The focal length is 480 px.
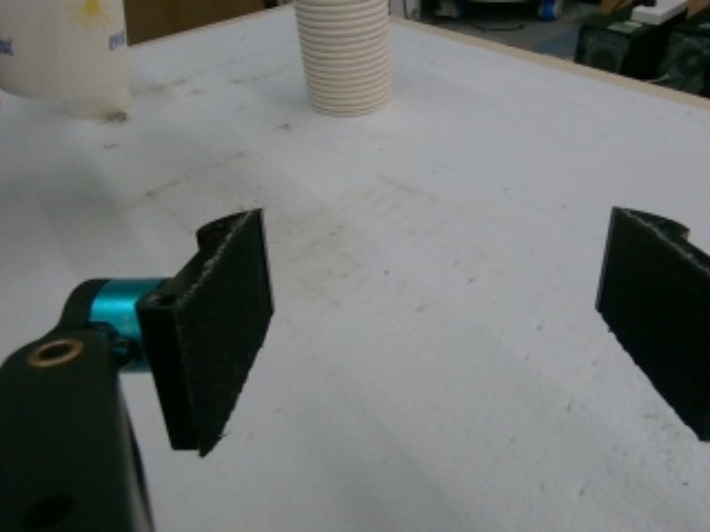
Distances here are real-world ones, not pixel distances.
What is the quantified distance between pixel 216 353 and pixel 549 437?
14.5 cm

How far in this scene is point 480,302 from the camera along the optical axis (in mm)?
232

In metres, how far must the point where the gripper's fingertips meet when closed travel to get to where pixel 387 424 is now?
0.10

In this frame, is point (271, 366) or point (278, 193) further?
point (278, 193)

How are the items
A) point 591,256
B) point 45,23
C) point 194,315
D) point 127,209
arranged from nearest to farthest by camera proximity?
1. point 194,315
2. point 45,23
3. point 591,256
4. point 127,209

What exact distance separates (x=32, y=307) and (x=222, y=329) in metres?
0.23

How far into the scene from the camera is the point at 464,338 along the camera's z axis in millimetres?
217

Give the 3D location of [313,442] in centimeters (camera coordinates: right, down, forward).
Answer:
(-1.5, 6.8, 18.9)

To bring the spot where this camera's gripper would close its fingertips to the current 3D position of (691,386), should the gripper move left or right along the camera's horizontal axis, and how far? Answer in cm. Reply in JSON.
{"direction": "right", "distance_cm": 3.9}

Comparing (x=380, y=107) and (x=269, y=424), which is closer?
(x=269, y=424)

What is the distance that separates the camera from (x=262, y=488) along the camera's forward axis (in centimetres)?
17.8

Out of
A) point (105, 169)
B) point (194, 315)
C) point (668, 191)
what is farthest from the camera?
point (105, 169)

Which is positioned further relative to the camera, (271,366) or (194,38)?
(194,38)

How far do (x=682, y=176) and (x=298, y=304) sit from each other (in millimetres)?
257

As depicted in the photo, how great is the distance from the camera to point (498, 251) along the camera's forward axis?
0.849ft

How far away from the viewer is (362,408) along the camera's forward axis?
7.75 inches

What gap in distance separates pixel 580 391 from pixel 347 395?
0.316ft

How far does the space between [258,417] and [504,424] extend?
99 millimetres

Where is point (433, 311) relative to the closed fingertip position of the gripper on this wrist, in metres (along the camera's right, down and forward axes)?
(0.020, 0.016, 0.120)

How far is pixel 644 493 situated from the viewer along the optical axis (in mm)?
159

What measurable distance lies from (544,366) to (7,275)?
0.29m

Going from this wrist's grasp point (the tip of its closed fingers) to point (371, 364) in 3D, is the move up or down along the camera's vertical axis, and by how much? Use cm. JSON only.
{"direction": "down", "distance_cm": 3.7}

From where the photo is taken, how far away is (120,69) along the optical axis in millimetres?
222

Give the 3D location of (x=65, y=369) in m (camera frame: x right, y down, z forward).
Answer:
(-0.037, 0.013, 0.066)

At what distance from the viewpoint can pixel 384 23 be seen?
37.2cm

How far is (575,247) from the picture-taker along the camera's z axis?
0.835 feet

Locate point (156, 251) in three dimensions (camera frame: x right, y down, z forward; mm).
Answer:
(-113, -8, 288)
